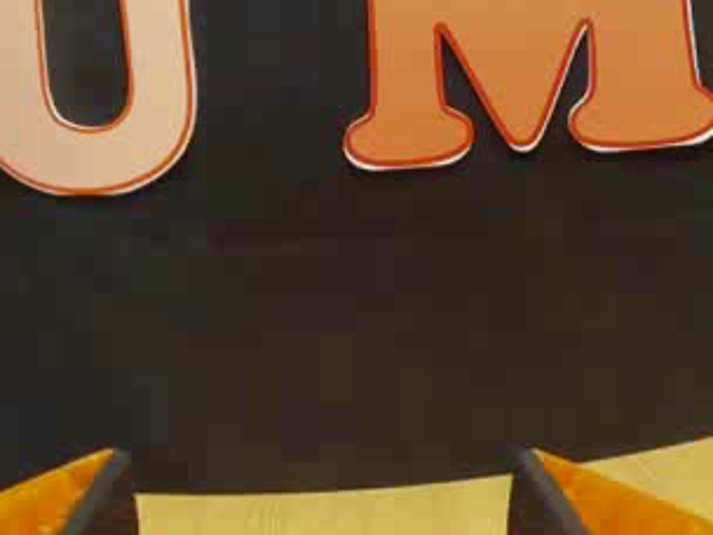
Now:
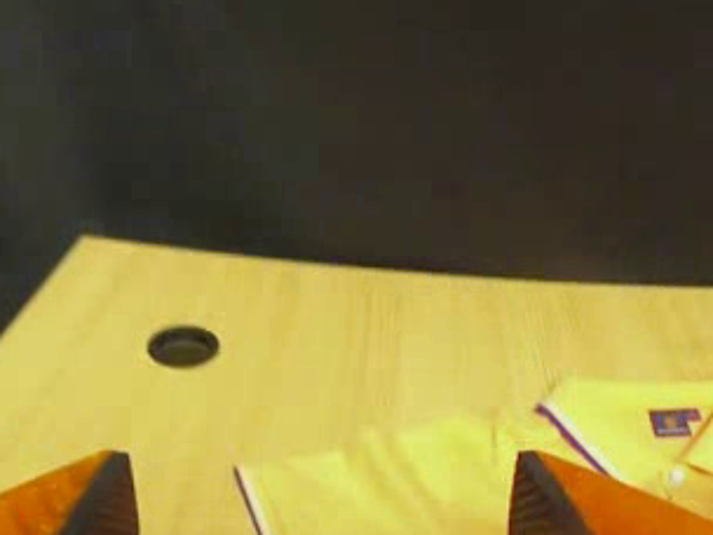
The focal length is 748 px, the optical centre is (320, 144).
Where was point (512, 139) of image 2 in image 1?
[344, 376]
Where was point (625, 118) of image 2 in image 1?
[430, 345]
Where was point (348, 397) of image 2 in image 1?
out of view
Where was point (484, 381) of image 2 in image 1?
out of view
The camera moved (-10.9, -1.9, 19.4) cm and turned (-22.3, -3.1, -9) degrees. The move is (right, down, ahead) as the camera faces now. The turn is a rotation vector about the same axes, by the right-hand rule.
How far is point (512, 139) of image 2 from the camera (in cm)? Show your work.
Same point in image 1: (344, 376)
Lens distortion: too large to triangulate
Depth by eye ≈ 59.3 cm
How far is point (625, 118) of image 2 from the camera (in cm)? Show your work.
Same point in image 1: (430, 345)
Lens distortion: too large to triangulate
Depth by eye ≈ 57.5 cm
